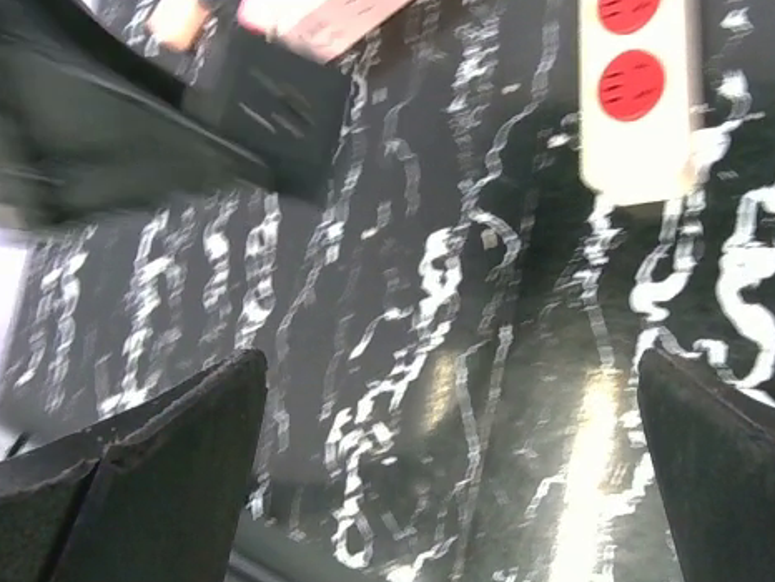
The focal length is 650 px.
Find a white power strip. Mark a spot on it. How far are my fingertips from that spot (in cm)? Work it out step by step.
Where the fingertips would meet: at (449, 366), depth ≈ 14.9 cm
White power strip: at (641, 75), depth ≈ 30.1 cm
Ahead = object depth − fingertip depth = 30.1 − 14.9 = 15.2 cm
Right of the fingertips ≈ 8.7 cm
Down from the fingertips ≈ -11.5 cm
Total distance = √(ahead² + right² + down²) = √(15.2² + 8.7² + (-11.5)²) = 21.0 cm
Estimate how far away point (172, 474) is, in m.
0.10
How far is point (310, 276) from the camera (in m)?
0.44
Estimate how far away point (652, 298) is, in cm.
31.0
